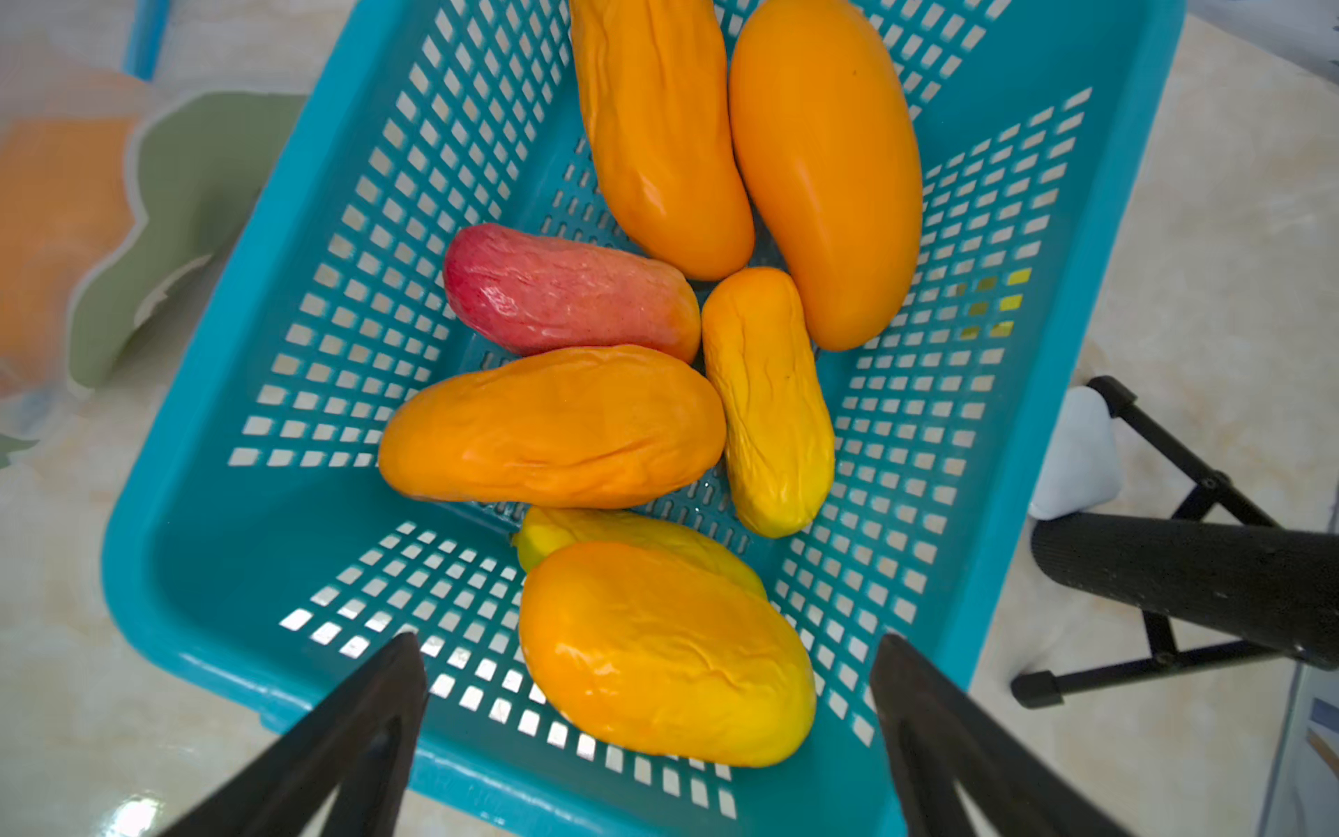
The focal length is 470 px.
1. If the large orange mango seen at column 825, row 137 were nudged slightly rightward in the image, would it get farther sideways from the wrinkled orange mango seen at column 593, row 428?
yes
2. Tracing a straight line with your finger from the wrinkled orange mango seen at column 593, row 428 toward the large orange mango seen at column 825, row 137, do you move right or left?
right
